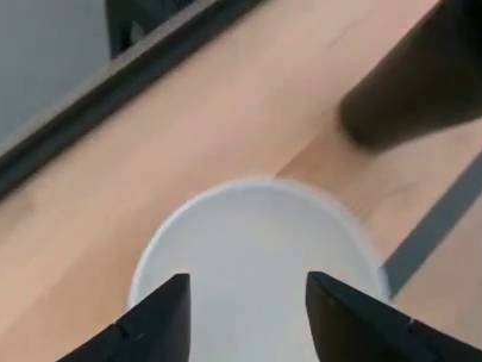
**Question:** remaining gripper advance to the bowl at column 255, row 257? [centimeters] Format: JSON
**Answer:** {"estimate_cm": 15.3}

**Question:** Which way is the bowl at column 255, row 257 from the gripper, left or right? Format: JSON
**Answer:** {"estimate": "right"}

